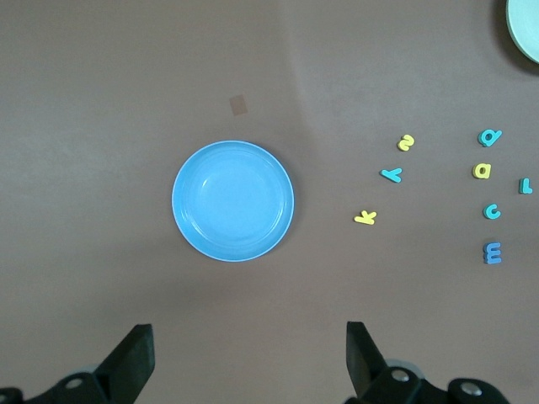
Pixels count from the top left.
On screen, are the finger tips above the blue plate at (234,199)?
no
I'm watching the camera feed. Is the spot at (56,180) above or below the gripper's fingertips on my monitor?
above
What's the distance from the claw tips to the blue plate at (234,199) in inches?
roughly 15.5 inches
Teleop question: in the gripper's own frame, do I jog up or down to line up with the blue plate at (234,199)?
up
